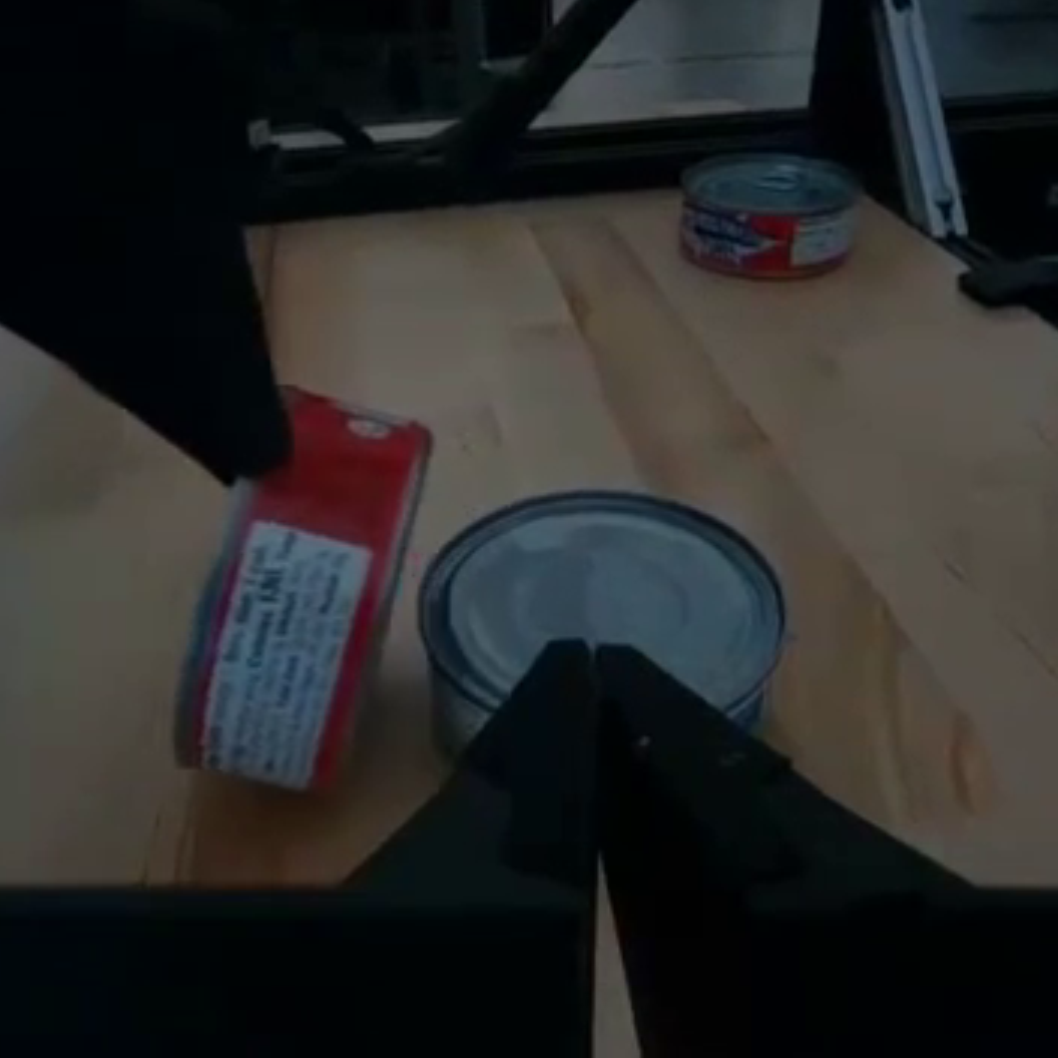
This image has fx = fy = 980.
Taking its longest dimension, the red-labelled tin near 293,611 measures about 0.077 meters.
